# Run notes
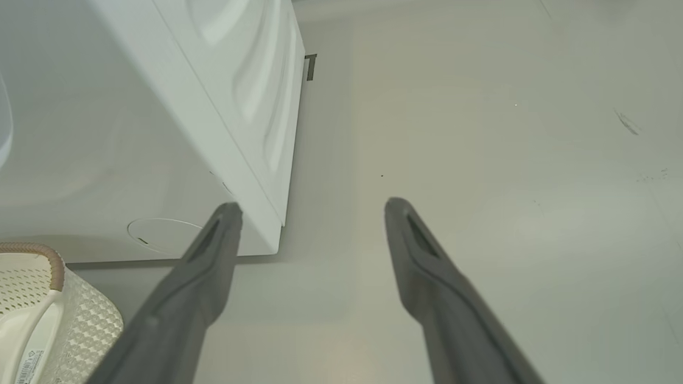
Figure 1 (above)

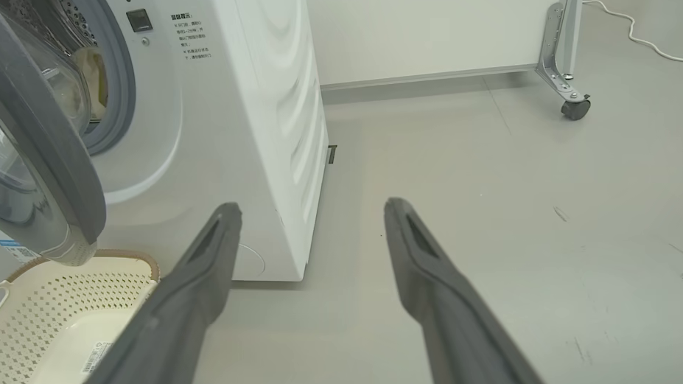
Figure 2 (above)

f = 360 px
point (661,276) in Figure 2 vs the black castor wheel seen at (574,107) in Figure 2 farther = The black castor wheel seen at (574,107) in Figure 2.
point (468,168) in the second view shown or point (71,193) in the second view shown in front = Point (71,193) in the second view shown.
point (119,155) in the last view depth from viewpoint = 48cm.
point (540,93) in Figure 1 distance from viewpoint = 55cm.
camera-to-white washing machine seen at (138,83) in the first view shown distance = 22cm.
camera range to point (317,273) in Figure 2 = 66cm.
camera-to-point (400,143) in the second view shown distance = 92cm.
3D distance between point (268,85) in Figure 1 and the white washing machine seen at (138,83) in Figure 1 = 23cm.
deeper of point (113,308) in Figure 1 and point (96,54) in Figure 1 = Point (113,308) in Figure 1.
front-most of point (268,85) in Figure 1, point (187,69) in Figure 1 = Point (187,69) in Figure 1.
